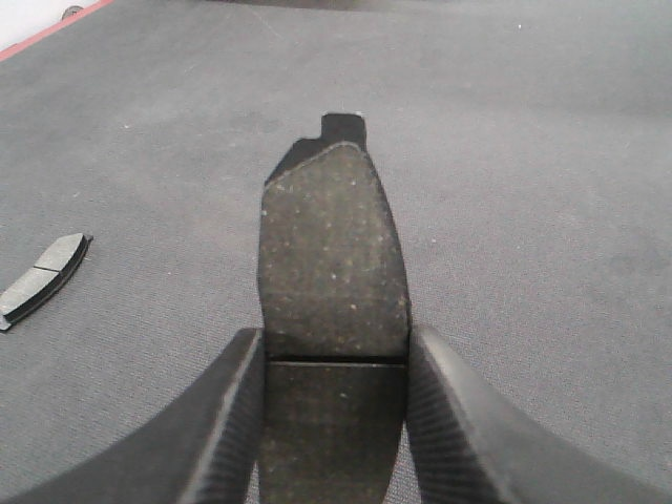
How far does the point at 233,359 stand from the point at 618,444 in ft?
1.02

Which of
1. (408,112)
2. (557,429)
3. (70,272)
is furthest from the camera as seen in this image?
(408,112)

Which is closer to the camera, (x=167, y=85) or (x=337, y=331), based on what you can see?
(x=337, y=331)

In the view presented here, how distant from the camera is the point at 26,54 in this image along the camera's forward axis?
909 mm

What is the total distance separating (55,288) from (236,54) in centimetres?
49.8

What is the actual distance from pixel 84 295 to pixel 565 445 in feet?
1.52

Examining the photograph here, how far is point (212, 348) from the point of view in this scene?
0.41m

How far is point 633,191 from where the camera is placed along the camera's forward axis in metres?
0.50

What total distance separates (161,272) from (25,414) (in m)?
0.15

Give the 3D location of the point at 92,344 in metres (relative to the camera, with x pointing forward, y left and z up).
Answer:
(0.421, 0.193, -0.090)

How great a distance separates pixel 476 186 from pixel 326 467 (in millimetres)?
438

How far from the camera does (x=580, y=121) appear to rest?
0.60 meters

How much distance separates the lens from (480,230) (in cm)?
47.7

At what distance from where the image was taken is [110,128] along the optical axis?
2.234 feet

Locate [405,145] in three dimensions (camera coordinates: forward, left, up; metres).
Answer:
(0.591, -0.080, 0.099)

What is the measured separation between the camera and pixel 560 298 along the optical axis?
1.349 ft

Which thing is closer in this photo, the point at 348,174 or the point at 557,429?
the point at 348,174

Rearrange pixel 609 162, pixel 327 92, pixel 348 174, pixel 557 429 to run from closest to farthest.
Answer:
pixel 348 174, pixel 557 429, pixel 609 162, pixel 327 92

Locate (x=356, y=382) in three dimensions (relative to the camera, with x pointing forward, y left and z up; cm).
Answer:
(12.1, -0.5, -3.5)

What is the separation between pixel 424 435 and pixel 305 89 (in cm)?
65.6

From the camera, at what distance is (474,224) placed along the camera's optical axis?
484 mm

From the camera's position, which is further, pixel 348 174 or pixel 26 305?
pixel 26 305

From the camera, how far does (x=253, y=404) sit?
10.7 cm
